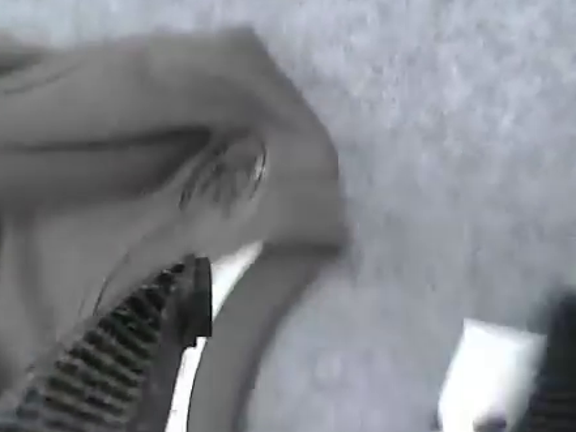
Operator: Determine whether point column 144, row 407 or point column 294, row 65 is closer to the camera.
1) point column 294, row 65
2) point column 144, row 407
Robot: 2
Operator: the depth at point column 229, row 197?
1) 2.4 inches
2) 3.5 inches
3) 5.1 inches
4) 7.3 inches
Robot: 4
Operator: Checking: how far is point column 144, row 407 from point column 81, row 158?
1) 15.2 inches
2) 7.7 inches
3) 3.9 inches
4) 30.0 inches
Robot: 3
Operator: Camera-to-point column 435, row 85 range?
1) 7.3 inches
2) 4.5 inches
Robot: 1
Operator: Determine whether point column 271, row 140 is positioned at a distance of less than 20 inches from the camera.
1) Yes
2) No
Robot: 1
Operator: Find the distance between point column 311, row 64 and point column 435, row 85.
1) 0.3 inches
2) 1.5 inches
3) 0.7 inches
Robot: 2
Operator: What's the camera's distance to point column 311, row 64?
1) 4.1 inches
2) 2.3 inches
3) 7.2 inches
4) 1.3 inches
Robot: 3
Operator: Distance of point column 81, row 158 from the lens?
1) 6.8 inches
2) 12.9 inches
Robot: 1
